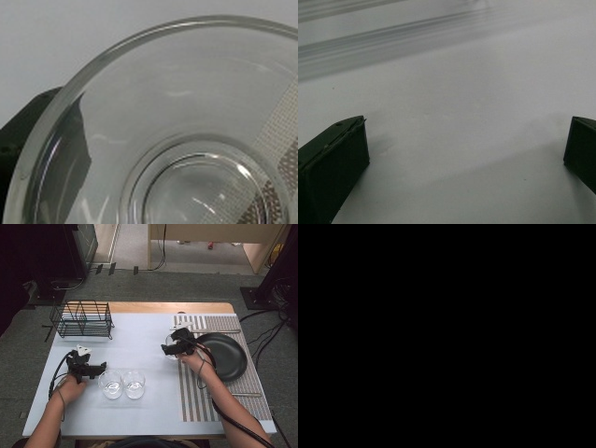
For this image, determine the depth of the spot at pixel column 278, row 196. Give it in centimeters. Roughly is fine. 13 cm
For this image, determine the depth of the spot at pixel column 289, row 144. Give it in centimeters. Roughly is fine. 14 cm
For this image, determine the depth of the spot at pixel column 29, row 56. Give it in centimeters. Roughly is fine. 17 cm
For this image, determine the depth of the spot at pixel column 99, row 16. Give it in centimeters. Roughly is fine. 18 cm
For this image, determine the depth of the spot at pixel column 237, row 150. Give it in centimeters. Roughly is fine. 14 cm
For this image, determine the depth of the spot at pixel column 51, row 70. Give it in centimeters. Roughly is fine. 17 cm
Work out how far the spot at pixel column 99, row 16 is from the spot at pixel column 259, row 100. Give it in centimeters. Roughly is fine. 9 cm
